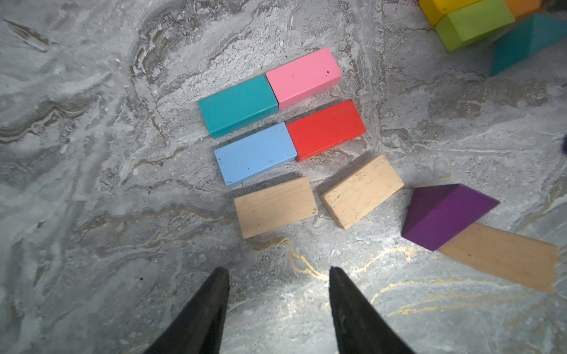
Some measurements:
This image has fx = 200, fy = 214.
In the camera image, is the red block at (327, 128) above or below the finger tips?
above
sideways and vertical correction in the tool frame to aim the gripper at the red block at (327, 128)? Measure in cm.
3.9 centimetres to the right and 4.2 centimetres up
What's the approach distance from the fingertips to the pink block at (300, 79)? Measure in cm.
11.6 centimetres
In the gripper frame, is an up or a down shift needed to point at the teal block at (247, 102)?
up
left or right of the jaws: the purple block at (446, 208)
right
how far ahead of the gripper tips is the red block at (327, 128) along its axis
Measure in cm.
9.4 centimetres
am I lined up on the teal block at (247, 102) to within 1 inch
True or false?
false
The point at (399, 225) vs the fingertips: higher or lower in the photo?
higher
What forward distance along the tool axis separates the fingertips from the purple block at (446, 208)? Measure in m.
0.050 metres
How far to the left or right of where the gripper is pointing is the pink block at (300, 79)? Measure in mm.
17 millimetres to the right
